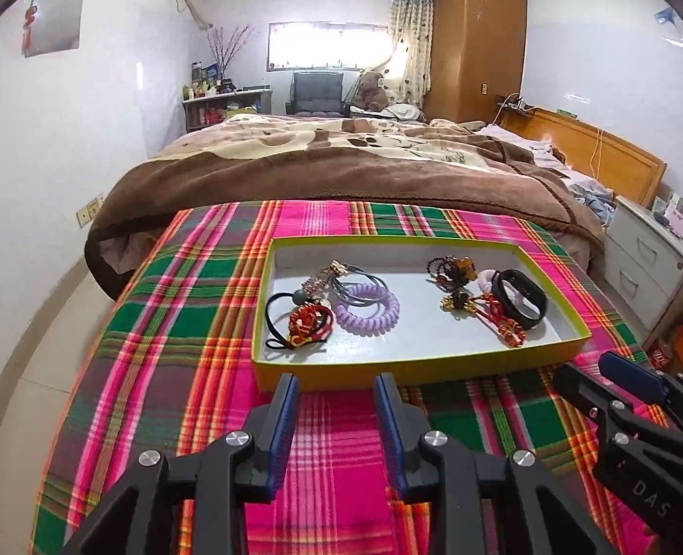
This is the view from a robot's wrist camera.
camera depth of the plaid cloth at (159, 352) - 198 millimeters
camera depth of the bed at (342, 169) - 767 millimeters
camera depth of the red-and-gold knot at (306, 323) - 219 millimeters
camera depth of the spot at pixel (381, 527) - 115 millimeters
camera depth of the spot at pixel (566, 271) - 339 millimeters
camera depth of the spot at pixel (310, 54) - 2282 millimeters
